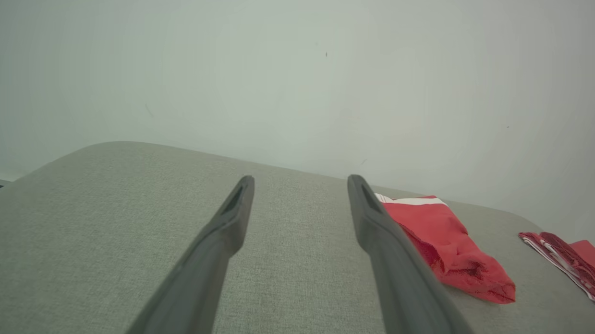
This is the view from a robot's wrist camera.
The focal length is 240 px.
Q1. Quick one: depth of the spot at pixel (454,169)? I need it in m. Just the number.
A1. 0.703

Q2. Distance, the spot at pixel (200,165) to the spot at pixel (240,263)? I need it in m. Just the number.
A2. 0.236

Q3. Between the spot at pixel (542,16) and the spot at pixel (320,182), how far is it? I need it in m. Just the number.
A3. 0.704

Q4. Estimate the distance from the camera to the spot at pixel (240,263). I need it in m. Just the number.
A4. 0.246

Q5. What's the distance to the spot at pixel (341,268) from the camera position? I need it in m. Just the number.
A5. 0.269

